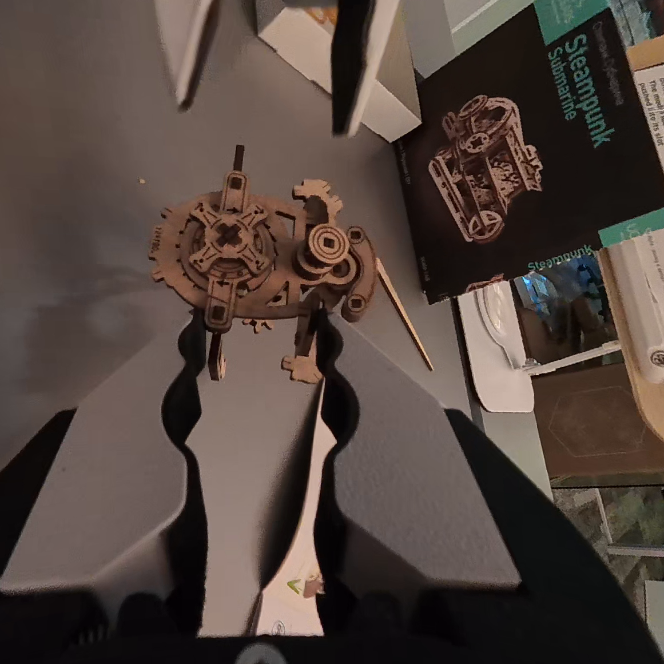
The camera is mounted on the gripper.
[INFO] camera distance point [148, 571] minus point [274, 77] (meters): -0.26
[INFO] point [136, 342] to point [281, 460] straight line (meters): 0.10
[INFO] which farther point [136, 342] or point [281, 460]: point [281, 460]
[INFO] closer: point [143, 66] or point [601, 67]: point [143, 66]
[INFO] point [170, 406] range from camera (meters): 0.09
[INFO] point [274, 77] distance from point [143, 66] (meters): 0.12
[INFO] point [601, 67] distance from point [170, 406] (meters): 0.39
